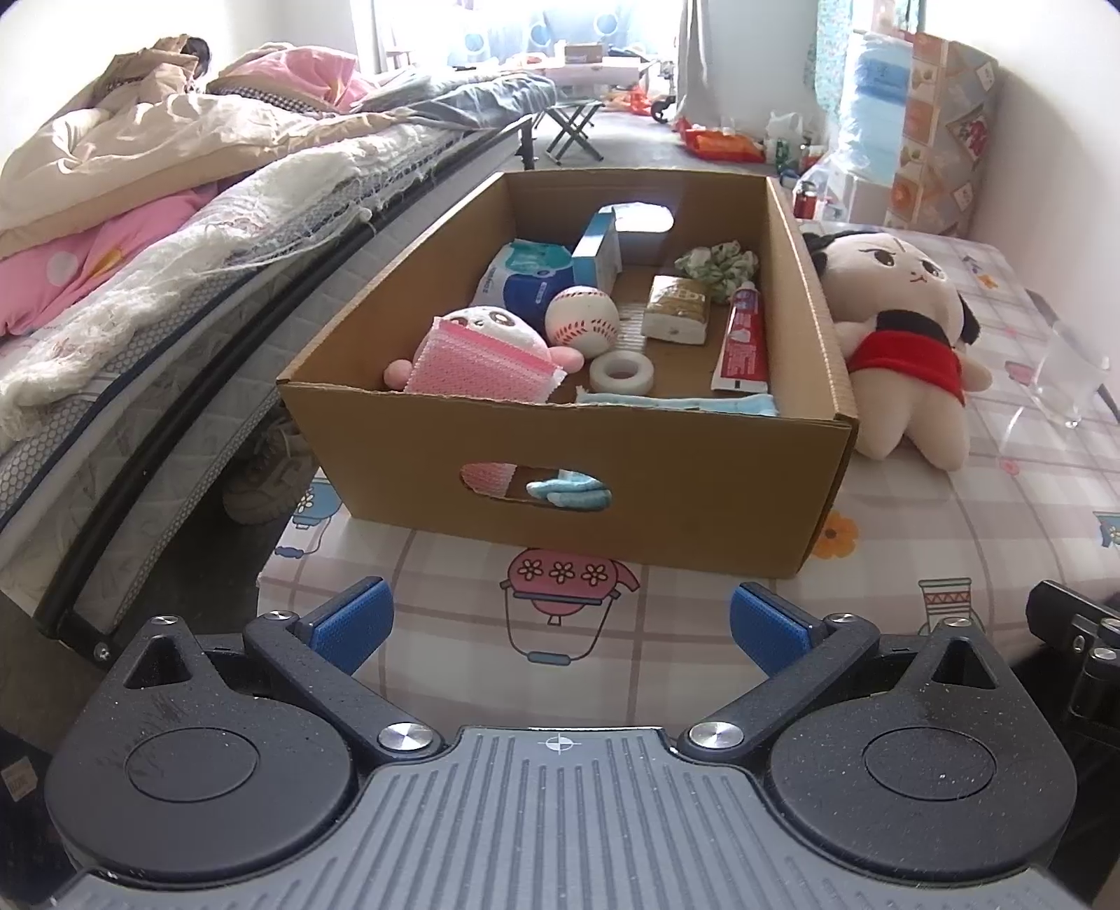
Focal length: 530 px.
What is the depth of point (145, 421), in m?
0.431
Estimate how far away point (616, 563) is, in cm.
28.4
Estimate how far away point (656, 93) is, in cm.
282.8
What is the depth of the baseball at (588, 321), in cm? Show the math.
Real span ≈ 5.5 cm
Edges: (547, 306), (617, 333)
Span in the image = √((617 − 547)² + (333 − 306)²) = 75 px
Depth = focal length × real span / span in the image = 530 × 5.5 / 75 = 38.9 cm
